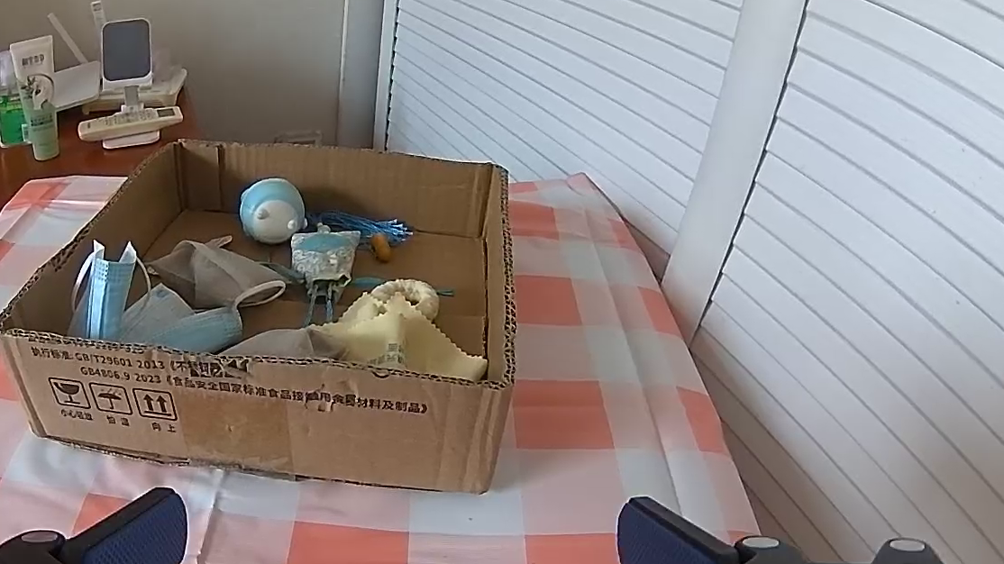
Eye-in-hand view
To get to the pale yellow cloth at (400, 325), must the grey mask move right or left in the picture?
Right.

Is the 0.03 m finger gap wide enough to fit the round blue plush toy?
No.

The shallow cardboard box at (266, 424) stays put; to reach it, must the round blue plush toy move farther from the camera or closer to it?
Closer.

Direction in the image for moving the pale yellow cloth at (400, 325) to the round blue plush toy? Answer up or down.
Up.

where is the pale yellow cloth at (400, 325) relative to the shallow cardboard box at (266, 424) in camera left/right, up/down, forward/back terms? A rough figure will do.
0.06 m to the right, 0.05 m up and 0.06 m forward.

